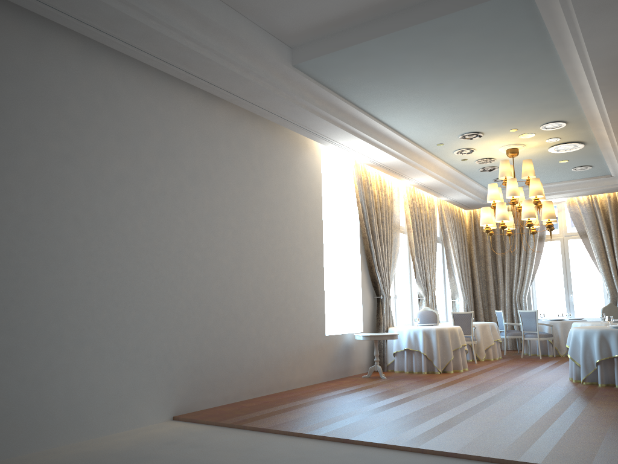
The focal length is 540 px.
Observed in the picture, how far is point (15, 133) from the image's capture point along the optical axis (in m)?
5.05

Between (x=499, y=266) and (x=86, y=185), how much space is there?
12417 mm

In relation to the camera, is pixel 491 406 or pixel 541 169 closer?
pixel 491 406

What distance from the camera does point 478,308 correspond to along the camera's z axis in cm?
1536

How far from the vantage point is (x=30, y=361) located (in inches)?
195

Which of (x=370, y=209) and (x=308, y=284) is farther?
(x=370, y=209)

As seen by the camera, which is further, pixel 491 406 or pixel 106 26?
pixel 491 406

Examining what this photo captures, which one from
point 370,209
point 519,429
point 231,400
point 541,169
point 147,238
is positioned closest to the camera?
point 519,429

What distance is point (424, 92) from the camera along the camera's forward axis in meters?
7.85

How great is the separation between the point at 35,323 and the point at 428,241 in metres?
9.84

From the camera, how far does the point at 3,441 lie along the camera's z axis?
469cm

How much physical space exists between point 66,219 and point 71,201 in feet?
0.63

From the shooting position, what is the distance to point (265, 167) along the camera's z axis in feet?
27.1

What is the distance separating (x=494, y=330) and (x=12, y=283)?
1041 centimetres

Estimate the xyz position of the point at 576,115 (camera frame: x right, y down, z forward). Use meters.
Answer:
(4.46, -1.94, 8.93)

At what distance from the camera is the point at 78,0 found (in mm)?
4928

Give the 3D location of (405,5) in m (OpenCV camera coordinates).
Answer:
(1.09, -2.54, 6.00)

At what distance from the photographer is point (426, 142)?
10.2 metres

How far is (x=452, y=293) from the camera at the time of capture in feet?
48.3

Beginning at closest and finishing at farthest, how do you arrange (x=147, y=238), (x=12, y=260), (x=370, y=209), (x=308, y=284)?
(x=12, y=260)
(x=147, y=238)
(x=308, y=284)
(x=370, y=209)

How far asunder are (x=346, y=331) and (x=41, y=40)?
733cm

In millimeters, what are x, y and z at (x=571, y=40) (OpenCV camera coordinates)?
(3050, -2229, 6225)

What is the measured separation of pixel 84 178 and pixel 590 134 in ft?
28.9
